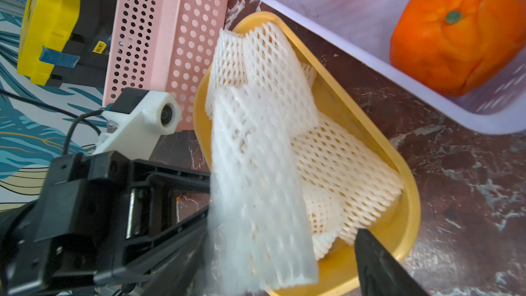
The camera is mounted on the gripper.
how far is the pink basket at (x=179, y=19) in front of gripper along the direction its pointing
Use a full sentence.
Answer:
To be level with the pink basket at (x=179, y=19), the gripper must still advance 9.6 inches.
Gripper-to-pink basket at (x=179, y=19) alignment offset, please. Use a full sentence.
Answer:
Before approaching the pink basket at (x=179, y=19), the arm must first move 5.6 inches left and 3.3 inches up.
